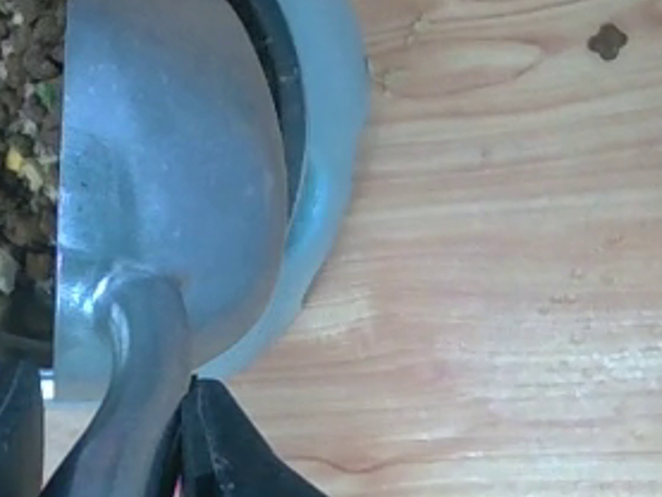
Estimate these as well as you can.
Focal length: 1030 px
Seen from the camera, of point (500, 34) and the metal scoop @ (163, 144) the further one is point (500, 34).
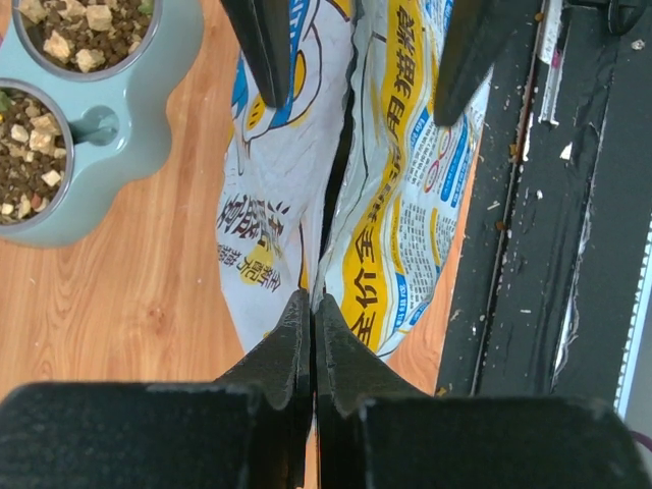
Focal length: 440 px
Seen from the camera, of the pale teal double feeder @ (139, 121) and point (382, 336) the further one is the pale teal double feeder @ (139, 121).
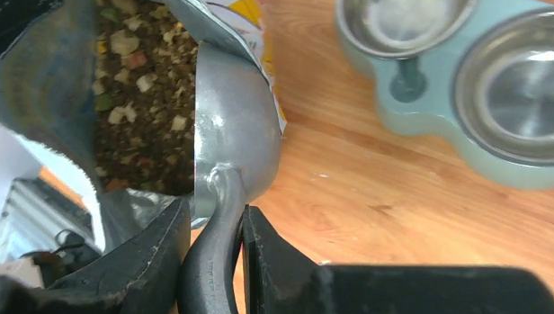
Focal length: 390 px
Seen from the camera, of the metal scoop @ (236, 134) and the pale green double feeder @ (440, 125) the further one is the pale green double feeder.
